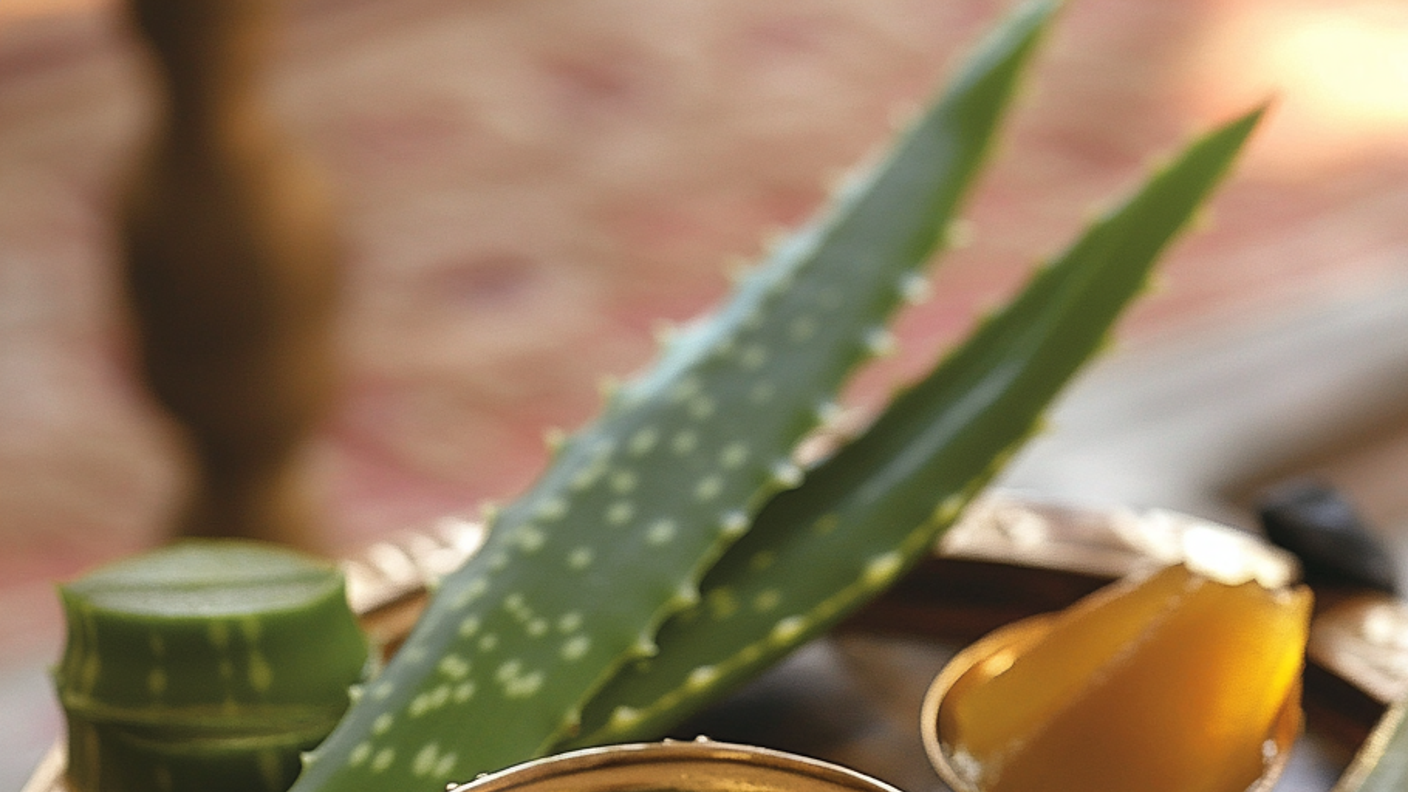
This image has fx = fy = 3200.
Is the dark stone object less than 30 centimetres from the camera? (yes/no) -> No
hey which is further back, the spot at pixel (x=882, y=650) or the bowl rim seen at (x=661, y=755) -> spot at pixel (x=882, y=650)
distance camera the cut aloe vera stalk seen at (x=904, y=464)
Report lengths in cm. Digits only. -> 66.5
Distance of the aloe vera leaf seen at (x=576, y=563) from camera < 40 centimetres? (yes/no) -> No
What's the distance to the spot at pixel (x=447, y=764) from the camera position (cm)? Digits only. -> 57.7
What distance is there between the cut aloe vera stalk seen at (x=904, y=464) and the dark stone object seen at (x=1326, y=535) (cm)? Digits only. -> 9.6
